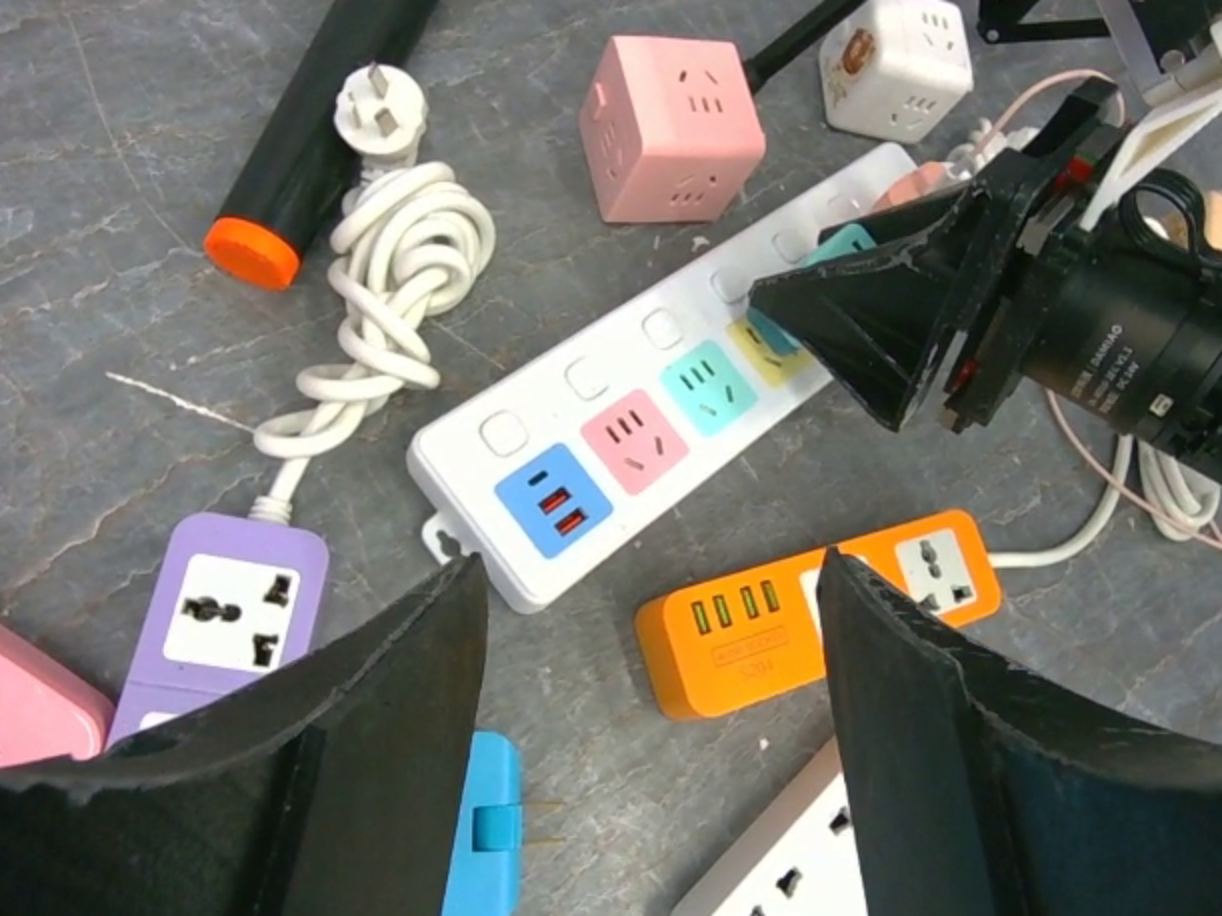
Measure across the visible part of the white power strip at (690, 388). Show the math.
True size ~ 7.7 cm
Edges: (635, 299), (733, 457)
Size in the image = sqrt((733 - 635)**2 + (457 - 299)**2) = 186 px
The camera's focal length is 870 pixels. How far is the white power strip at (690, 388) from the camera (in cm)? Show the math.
Distance = focal length * true size / size in the image = 870 * 7.7 / 186 = 36.0 cm
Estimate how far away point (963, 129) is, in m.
0.52
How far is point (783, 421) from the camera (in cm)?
40.6
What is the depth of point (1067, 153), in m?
0.24
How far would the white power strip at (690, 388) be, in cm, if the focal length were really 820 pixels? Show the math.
Distance = focal length * true size / size in the image = 820 * 7.7 / 186 = 33.9 cm
